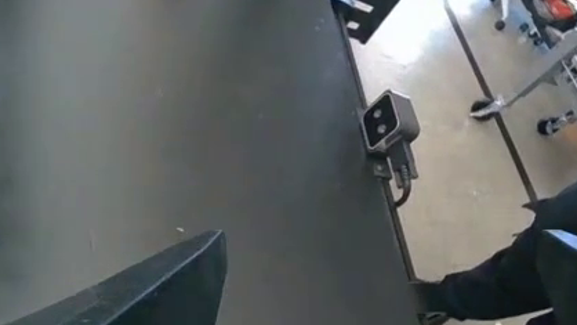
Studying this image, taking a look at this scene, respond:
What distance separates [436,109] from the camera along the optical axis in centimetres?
195.5

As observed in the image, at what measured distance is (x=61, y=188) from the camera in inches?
10.97

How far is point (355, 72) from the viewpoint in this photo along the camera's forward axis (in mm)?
476

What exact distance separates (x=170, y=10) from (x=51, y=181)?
0.193 m

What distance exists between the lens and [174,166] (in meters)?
0.319

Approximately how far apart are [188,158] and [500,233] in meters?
1.667

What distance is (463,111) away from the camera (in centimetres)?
204.9

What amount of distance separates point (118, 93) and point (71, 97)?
0.030 metres

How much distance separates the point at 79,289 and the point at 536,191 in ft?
7.001

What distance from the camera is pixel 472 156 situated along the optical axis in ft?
6.179

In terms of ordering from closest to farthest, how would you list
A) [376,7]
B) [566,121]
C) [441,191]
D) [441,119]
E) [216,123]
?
[216,123] → [376,7] → [441,191] → [441,119] → [566,121]

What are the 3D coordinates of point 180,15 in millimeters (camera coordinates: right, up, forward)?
(-92, 126, 404)

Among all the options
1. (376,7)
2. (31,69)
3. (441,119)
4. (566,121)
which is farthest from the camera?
(566,121)

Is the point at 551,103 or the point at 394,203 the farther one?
the point at 551,103

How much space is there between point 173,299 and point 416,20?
2.485 m

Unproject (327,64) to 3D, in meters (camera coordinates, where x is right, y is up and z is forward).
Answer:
(0.042, 0.101, 0.465)

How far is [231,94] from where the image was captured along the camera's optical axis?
0.380m

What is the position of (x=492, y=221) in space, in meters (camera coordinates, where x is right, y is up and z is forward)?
(0.818, -0.238, 1.700)

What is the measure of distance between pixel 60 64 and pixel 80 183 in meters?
0.093

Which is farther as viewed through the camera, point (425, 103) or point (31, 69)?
point (425, 103)

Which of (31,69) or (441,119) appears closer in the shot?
(31,69)

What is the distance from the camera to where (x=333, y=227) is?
347 millimetres

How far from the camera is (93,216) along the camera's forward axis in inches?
10.92
